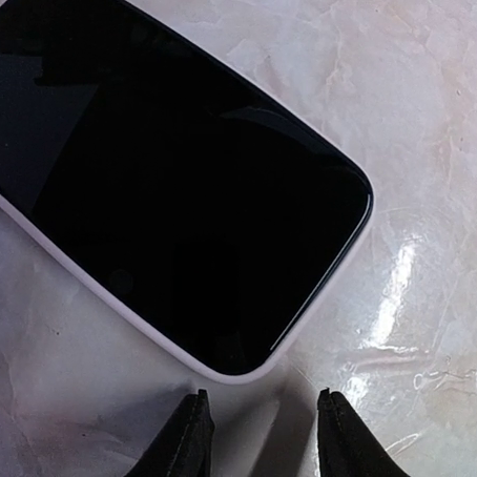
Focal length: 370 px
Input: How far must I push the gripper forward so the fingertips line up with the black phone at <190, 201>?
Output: 3.4 centimeters
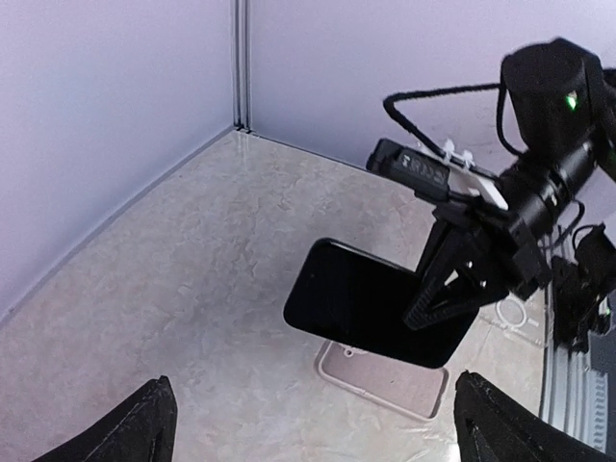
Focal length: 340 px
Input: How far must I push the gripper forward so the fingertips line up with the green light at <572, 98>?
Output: 11.0 centimeters
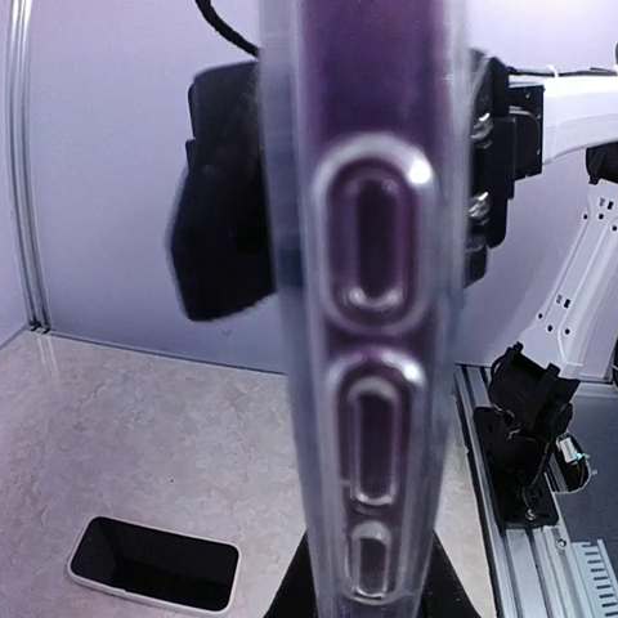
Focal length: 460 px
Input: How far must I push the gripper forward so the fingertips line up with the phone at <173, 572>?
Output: 12.9 centimeters
